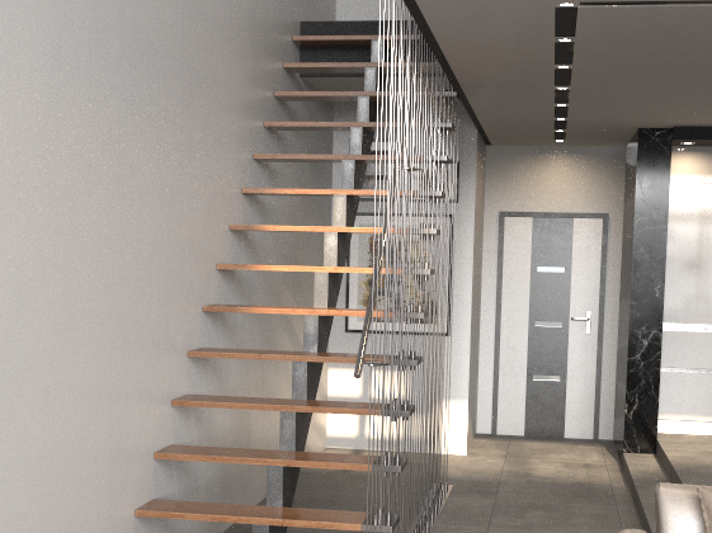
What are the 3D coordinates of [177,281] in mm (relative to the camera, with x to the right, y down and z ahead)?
(-881, 75, 5495)

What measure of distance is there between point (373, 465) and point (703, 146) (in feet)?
16.5

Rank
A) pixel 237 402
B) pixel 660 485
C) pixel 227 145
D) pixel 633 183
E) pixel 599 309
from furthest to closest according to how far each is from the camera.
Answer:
pixel 599 309 > pixel 633 183 > pixel 227 145 > pixel 237 402 > pixel 660 485

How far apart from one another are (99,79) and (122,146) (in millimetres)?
340

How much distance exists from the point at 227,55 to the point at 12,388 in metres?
2.97

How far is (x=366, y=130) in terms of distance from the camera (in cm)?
710

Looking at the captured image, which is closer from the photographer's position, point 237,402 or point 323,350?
point 237,402

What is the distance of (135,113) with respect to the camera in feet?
16.2

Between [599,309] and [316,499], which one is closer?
[316,499]

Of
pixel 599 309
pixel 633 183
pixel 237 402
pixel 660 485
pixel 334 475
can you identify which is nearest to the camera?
pixel 660 485

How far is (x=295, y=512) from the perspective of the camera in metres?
4.98

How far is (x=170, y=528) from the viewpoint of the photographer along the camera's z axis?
544 cm

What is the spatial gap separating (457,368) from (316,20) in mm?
2950

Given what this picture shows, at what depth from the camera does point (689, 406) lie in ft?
29.1

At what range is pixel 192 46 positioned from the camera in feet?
18.6

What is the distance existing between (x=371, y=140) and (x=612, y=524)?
288 cm

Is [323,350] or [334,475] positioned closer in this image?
[323,350]

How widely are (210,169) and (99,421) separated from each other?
73.2 inches

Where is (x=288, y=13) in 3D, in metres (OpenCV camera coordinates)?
(-0.45, -1.69, 7.66)

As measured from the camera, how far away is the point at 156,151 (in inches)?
205

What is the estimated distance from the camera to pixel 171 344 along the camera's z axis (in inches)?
214

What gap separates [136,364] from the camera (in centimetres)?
497

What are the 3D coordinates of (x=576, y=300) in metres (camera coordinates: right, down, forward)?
(2.00, 0.31, 10.06)
